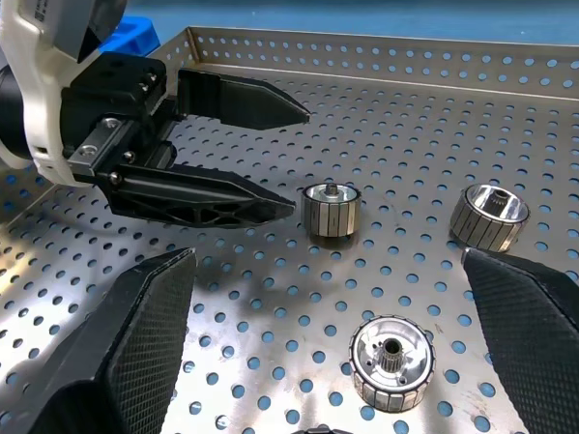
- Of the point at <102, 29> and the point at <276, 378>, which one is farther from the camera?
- the point at <276, 378>
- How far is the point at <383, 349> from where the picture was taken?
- 15.6 cm
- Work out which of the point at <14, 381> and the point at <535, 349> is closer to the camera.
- the point at <535, 349>
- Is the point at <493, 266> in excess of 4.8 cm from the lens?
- yes
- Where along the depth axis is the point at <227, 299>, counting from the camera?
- 21.5 cm
